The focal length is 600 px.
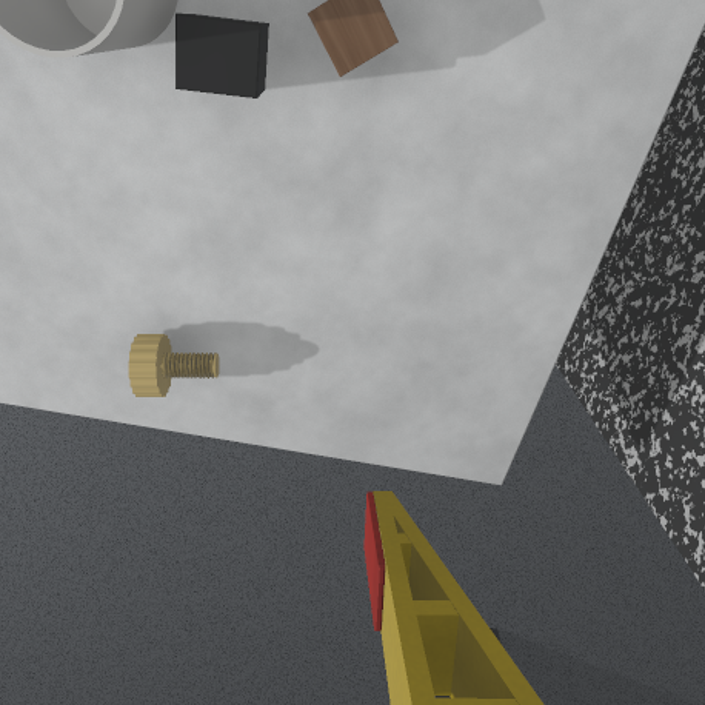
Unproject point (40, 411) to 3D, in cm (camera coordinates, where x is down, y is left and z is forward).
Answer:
(13.1, 69.4, 131.1)

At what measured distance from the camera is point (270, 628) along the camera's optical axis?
1.692m

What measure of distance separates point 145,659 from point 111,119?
1765 millimetres

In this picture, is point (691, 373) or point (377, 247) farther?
point (691, 373)

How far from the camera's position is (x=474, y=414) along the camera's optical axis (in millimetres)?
512

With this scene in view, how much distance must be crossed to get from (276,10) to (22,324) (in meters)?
0.298

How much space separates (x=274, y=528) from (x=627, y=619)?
101.0 centimetres

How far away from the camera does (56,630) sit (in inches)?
65.78

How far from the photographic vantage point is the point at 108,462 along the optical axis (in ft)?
4.552

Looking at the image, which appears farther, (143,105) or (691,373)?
(691,373)

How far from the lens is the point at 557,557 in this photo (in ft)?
5.206

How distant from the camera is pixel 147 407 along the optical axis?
1.630 feet

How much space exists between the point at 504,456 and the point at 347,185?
10.87 inches

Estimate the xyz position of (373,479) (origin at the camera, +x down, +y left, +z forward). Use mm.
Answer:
(299, -47, 1438)

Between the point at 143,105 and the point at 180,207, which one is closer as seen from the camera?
the point at 143,105

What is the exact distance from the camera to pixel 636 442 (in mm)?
631

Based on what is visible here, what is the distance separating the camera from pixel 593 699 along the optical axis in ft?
6.204
